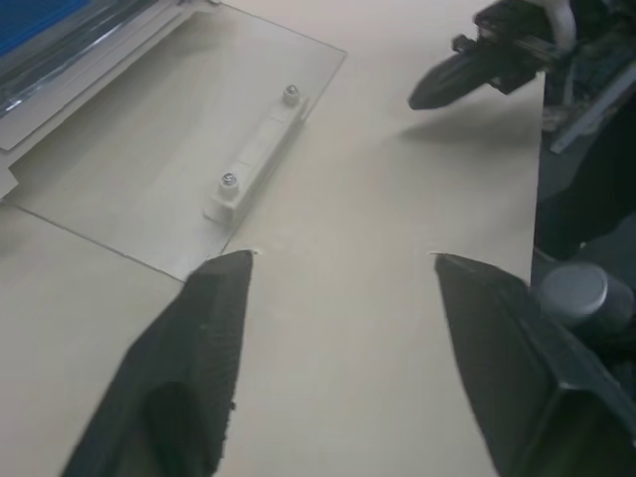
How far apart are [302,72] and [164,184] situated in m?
0.149

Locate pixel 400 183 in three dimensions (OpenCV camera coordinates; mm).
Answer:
(57, -39, 268)

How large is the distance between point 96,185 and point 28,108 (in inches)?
2.05

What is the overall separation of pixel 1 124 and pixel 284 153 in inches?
6.13

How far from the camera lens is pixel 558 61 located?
255 mm

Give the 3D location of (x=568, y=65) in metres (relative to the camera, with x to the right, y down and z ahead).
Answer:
(0.167, -0.117, 0.258)

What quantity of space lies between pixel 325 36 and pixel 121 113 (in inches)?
7.37

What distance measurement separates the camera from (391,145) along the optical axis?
285 millimetres

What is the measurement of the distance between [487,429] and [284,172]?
0.694 feet

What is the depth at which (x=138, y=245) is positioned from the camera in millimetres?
223

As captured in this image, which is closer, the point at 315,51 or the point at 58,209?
the point at 58,209

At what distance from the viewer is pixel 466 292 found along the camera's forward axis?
84mm

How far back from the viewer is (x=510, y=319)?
0.068m

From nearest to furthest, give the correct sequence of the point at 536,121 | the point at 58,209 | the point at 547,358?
the point at 547,358, the point at 58,209, the point at 536,121

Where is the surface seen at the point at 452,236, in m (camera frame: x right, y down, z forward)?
(0.086, -0.003, 0.251)

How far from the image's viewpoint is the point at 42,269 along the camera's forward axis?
209mm

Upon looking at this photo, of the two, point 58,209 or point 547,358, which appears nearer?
point 547,358

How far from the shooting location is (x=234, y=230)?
0.767 feet

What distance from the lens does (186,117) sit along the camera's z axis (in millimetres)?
273

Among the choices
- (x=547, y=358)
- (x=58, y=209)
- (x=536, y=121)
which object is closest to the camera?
(x=547, y=358)

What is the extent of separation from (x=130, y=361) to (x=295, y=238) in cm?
17.3

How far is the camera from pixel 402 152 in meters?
0.283
